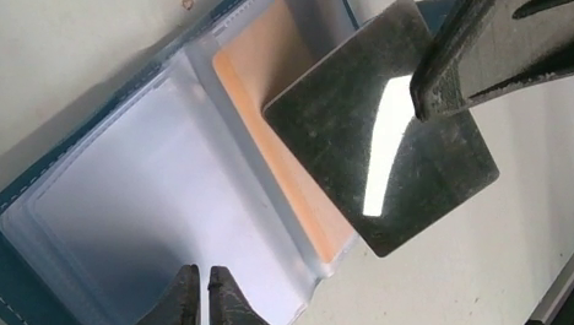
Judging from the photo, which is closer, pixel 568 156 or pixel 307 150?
pixel 307 150

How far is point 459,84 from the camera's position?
0.565ft

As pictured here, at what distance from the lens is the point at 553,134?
0.382m

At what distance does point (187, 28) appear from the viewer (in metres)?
0.156

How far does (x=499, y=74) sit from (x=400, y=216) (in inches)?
2.13

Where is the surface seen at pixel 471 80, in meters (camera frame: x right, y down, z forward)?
(0.055, -0.024, 0.172)

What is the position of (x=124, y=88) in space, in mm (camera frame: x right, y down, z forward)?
(-44, -20, 139)

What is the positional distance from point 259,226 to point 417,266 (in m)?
0.120

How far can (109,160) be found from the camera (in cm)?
12.8

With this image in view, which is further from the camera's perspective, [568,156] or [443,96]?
[568,156]

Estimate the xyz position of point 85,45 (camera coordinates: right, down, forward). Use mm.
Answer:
(-52, -30, 133)

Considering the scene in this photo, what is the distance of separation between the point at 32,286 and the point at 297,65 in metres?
0.106

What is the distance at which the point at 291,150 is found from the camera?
0.555ft

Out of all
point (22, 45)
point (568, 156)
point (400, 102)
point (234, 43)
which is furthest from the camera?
point (568, 156)

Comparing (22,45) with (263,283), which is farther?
(263,283)

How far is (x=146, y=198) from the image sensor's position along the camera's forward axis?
13.6cm

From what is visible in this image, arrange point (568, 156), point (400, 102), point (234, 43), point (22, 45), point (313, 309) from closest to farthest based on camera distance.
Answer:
1. point (22, 45)
2. point (234, 43)
3. point (400, 102)
4. point (313, 309)
5. point (568, 156)

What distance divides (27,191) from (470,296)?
0.253 metres

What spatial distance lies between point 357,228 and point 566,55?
8.0 cm

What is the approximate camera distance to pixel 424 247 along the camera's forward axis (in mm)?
263

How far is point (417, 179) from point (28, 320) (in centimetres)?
13.0

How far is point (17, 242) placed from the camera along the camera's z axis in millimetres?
112

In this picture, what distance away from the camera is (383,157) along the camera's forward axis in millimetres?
181
